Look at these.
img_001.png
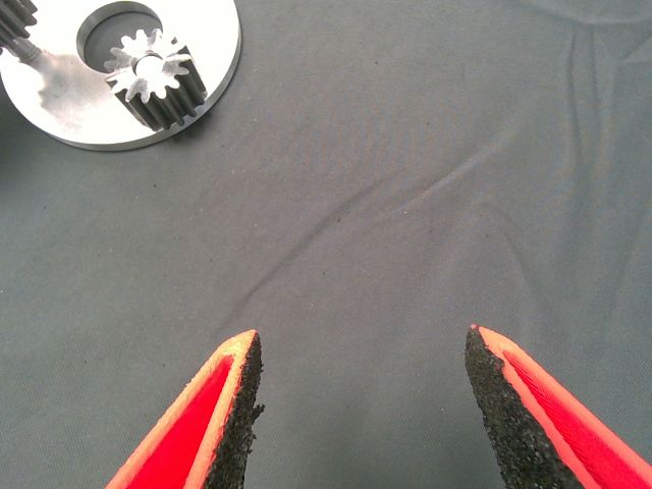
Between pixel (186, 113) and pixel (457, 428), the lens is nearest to pixel (457, 428).
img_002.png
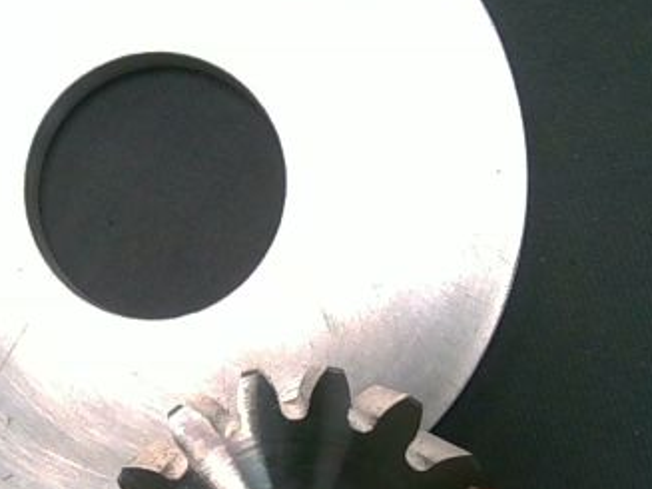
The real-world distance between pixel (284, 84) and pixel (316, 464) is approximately 8.4 centimeters.
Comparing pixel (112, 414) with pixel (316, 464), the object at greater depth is pixel (112, 414).
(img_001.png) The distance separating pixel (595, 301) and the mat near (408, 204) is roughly 9.9 centimeters.
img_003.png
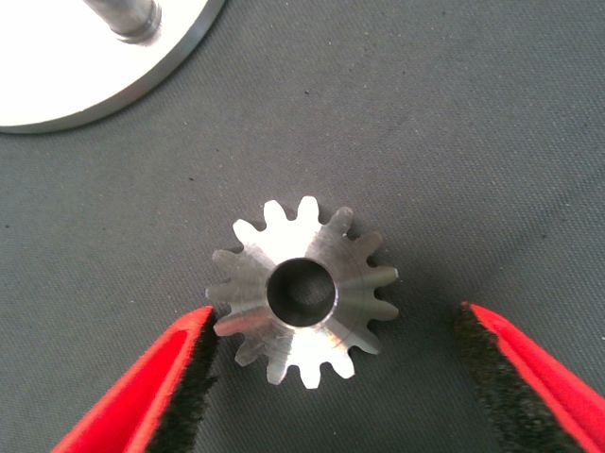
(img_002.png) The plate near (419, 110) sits 14.3 centimeters from the camera.
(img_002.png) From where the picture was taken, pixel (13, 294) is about 13.9 centimeters away.
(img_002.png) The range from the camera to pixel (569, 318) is 14.6 centimeters.
